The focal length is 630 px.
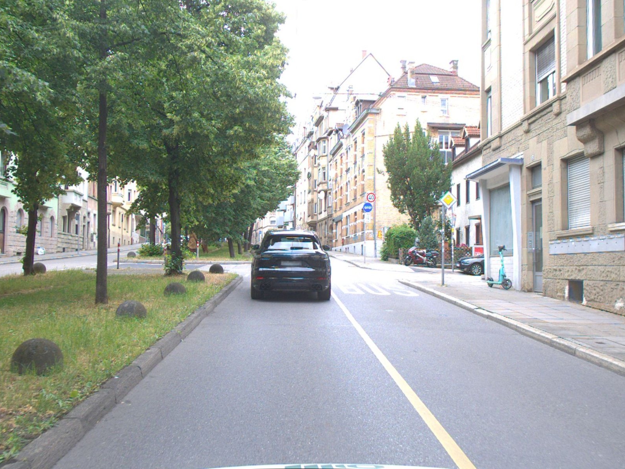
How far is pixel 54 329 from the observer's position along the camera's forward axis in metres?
8.38

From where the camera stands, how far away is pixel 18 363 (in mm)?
5929

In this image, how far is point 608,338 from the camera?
31.8 ft

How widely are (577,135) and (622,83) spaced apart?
2.44 metres

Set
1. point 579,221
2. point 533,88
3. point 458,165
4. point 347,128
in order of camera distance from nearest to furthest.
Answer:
point 579,221 → point 533,88 → point 458,165 → point 347,128

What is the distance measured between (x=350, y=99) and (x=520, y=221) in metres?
46.3

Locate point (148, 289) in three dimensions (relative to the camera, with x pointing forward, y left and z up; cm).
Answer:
(1466, 383, -123)

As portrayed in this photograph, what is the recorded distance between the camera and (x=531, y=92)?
17724mm

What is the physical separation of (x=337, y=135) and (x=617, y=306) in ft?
193

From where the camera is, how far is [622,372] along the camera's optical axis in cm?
782

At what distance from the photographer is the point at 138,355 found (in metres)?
7.15

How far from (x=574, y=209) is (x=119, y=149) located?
12.8 metres

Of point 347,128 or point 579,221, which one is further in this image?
point 347,128

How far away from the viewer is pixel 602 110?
12.9 metres

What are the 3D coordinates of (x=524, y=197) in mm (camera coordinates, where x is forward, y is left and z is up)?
(18205, -6096, 1003)

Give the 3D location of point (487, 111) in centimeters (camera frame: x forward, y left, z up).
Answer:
(2183, -603, 405)

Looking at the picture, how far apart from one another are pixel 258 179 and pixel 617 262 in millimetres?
28719

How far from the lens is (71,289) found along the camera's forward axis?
14.7m

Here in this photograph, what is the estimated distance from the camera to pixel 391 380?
6.81 meters

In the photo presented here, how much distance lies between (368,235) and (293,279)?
39.7 m

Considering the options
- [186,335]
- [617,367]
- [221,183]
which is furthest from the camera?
[221,183]

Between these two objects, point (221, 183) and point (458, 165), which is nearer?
point (221, 183)
